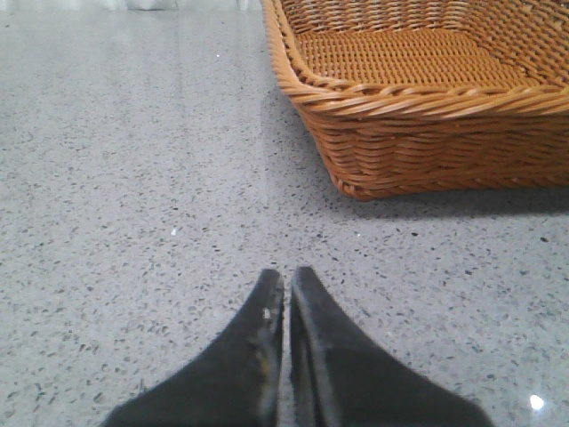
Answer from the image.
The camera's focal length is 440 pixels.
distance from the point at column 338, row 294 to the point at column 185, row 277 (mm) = 64
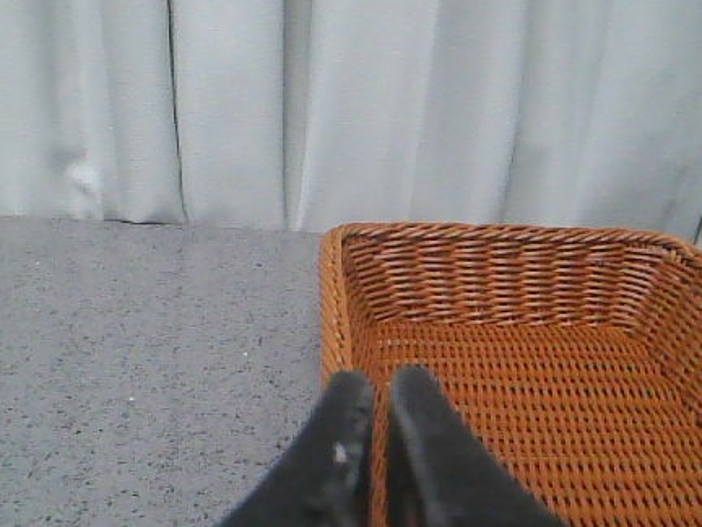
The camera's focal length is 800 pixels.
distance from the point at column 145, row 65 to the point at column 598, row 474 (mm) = 420
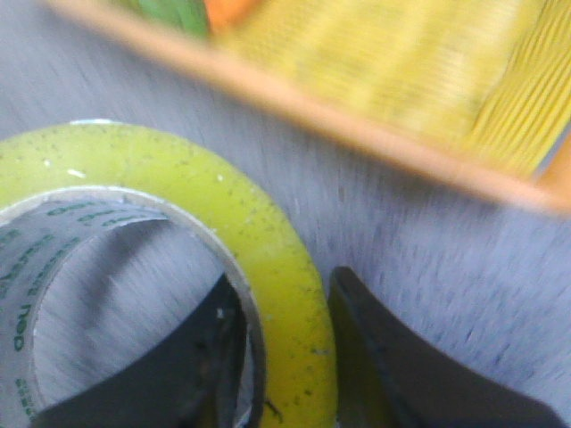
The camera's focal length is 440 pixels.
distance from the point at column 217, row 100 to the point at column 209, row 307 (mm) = 173
